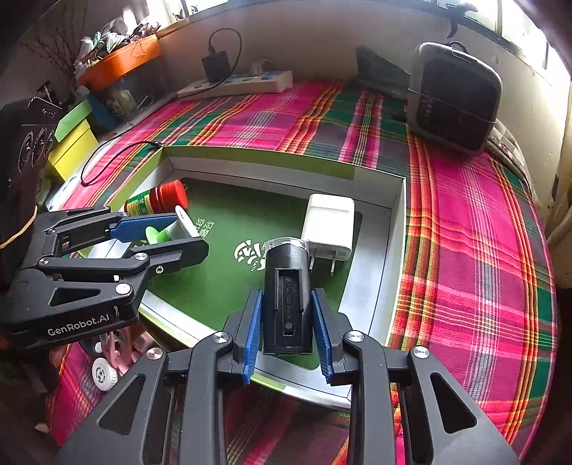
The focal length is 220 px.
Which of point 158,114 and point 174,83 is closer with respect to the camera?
point 158,114

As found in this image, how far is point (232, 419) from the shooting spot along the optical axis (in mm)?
98

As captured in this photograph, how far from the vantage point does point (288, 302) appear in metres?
0.108

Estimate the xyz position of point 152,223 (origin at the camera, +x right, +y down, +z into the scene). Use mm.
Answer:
(-96, -12, 140)

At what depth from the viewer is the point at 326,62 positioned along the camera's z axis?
328mm

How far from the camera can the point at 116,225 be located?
12.3 centimetres

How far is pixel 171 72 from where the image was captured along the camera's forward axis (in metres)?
0.431

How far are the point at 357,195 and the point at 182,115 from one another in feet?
1.204

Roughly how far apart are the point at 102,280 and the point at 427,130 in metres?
0.328

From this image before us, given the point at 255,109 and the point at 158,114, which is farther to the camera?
the point at 158,114

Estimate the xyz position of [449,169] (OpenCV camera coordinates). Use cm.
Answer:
(18.6, -8.1, 18.8)

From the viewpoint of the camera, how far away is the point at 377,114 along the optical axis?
0.845 feet

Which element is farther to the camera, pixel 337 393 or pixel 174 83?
pixel 174 83

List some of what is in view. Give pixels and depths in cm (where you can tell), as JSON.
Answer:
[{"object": "clear cap", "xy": [287, 240]}, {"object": "grey heater", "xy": [454, 97]}, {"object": "red-capped bottle", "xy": [157, 199], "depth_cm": 16.0}, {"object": "black adapter", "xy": [216, 67], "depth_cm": 32.9}, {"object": "white charger plug", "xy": [329, 225], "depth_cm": 13.5}, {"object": "shallow green-floored box", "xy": [397, 222]}]

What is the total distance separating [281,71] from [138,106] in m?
0.403

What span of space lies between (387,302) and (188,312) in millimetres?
126

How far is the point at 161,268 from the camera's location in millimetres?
108

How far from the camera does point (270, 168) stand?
0.577ft
